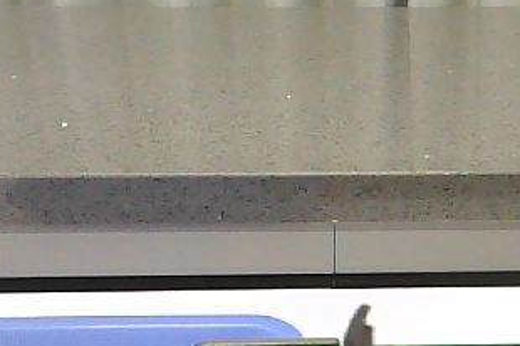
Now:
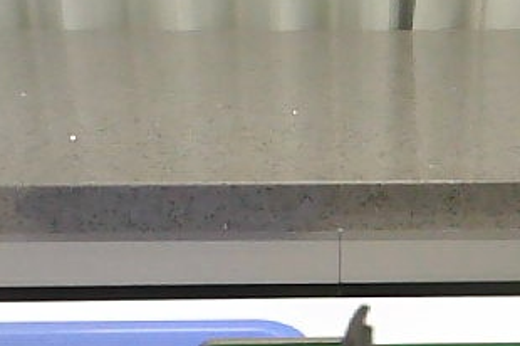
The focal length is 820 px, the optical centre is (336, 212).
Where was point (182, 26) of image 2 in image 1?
[174, 1]
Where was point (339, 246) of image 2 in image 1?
[333, 236]
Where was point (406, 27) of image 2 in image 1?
[402, 4]
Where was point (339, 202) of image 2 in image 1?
[335, 193]
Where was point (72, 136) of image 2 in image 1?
[64, 123]
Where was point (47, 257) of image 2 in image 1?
[40, 248]
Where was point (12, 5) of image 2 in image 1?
out of view
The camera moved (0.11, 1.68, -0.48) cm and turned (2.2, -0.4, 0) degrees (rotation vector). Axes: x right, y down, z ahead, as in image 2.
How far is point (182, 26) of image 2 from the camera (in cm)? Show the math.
Match in image 1: (174, 1)
Lens distortion: small
Corrected for the turn = (174, 1) rotated by (-2.2, 0.4, 0) degrees = (181, 35)
Parallax in y = 35 - 26 = 9 px, too small to triangulate
Depth by eye ~ 112.9 cm
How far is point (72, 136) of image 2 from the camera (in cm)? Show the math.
Match in image 1: (64, 123)
Lens distortion: small
Corrected for the turn = (64, 123) rotated by (-2.2, 0.4, 0) degrees = (71, 155)
Parallax in y = 155 - 136 = 19 px
Pixels from centre = 155 - 212 = -57 px
Depth = (focal length * move down - pixels from centre * move ahead) / parallax = (820 * 1.68 - (-57) * (-0.48)) / 19 = (1377.6 - 27.36) / 19 = 1350.24 / 19 = 71.1 cm
